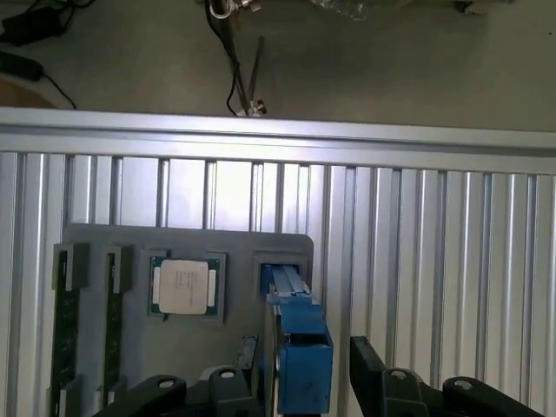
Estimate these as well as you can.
**Pixel (151, 389) or the square silver CPU chip @ (183, 286), farther from camera?**
square silver CPU chip @ (183, 286)

**How far is the square silver CPU chip @ (183, 286) from pixel (151, 389)? [inches] Just the number.**
7.0

**Q: distance between pixel (363, 39) and pixel (111, 82)? [inches] Just the number.**
33.4

**How much more distant than pixel (331, 168) is pixel (363, 39)? [inches] Just the number.**
33.5

